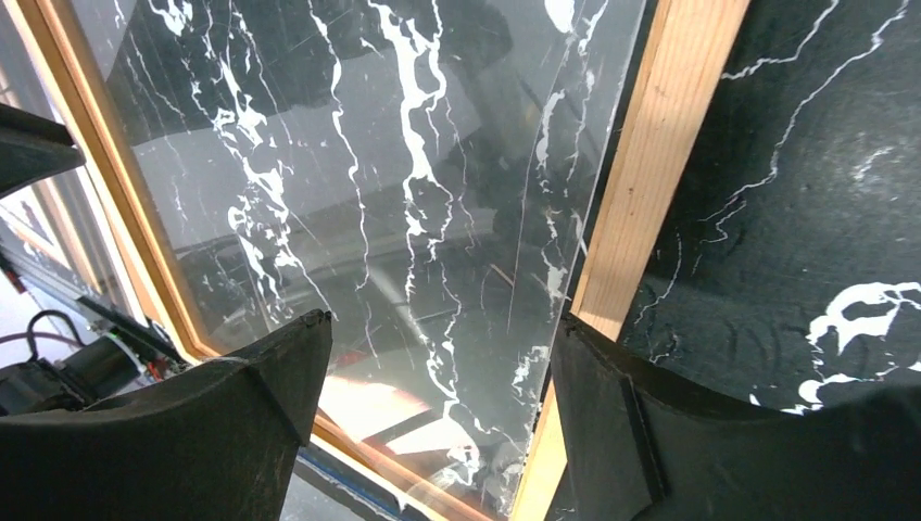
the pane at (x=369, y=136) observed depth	7.5 inches.
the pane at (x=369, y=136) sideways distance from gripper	1.1 inches to the left.
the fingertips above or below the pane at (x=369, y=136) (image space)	Below.
